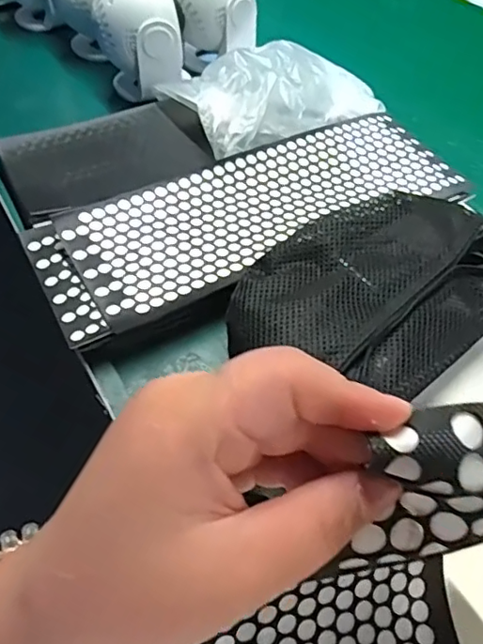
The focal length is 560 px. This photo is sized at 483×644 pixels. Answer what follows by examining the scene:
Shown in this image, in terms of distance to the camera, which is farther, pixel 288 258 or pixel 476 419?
pixel 288 258

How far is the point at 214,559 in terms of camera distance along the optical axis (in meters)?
0.141

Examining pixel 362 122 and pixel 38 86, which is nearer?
pixel 362 122

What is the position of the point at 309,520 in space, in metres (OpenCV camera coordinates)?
(0.018, 0.052, 0.148)

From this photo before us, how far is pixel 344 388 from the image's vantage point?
0.499 feet

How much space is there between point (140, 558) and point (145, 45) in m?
0.576

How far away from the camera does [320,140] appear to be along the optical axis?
1.789ft

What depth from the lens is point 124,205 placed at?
0.480 metres

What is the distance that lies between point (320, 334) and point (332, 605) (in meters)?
0.159

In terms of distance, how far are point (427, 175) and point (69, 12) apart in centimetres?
50.7

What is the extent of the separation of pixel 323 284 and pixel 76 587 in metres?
0.292

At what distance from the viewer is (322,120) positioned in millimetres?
560

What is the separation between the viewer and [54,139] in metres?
0.549

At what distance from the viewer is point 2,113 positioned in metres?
0.643

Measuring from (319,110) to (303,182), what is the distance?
94mm

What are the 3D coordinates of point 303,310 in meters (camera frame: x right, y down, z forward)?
(0.043, -0.008, 0.388)

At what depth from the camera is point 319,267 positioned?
412 mm

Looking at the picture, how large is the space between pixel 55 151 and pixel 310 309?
1.028 feet

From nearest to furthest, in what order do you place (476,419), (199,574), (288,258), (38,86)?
(199,574) < (476,419) < (288,258) < (38,86)

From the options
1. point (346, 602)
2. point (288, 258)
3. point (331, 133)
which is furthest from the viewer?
point (331, 133)

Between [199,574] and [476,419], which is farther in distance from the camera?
[476,419]

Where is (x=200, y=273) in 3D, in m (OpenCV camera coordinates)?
(-0.032, -0.038, 0.440)

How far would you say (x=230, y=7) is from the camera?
2.073 ft
